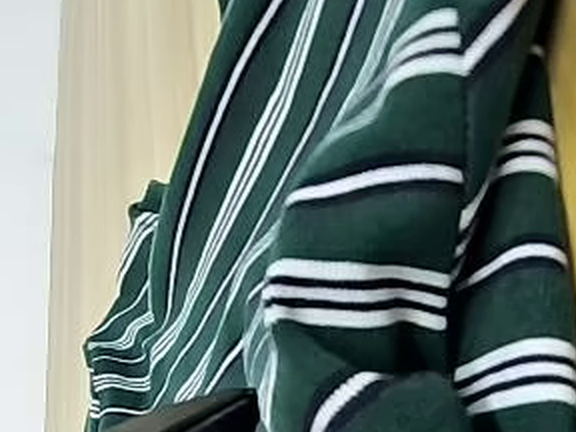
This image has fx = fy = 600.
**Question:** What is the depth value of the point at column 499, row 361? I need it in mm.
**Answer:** Close to 91 millimetres.

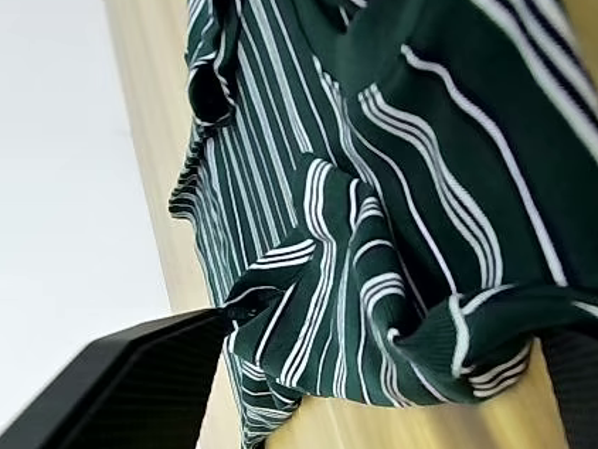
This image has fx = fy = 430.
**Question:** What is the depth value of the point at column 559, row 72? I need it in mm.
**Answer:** Close to 75 millimetres.

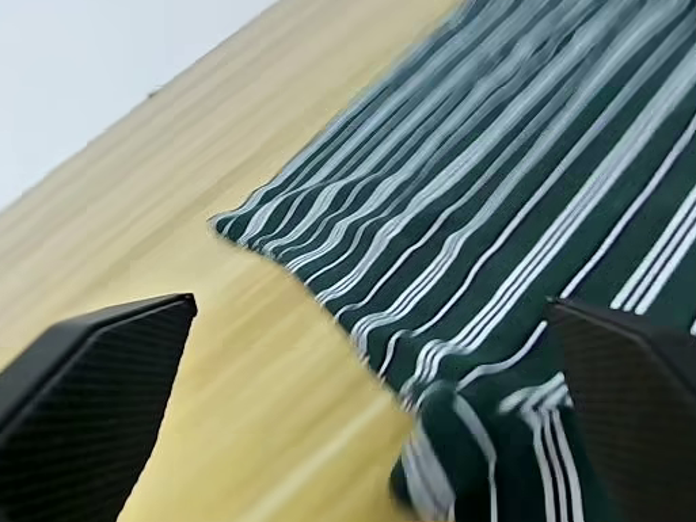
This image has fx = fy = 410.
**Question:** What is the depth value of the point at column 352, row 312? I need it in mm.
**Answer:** Close to 190 millimetres.

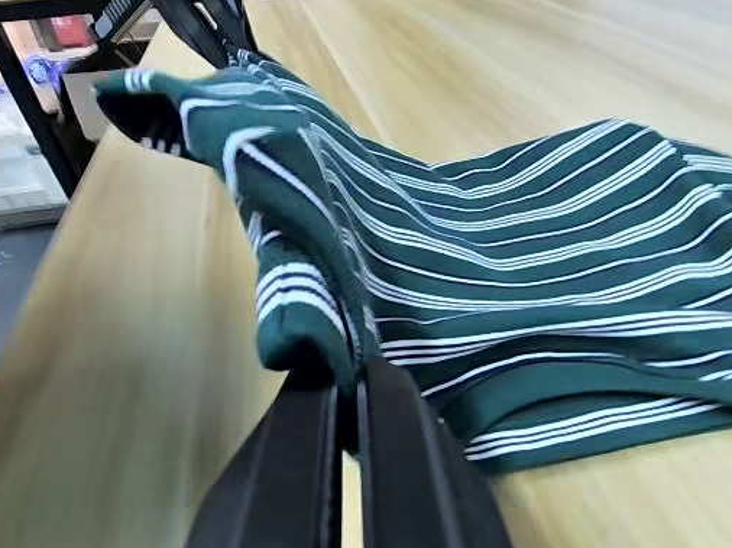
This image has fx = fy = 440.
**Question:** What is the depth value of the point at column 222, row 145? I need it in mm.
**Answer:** Close to 104 millimetres.

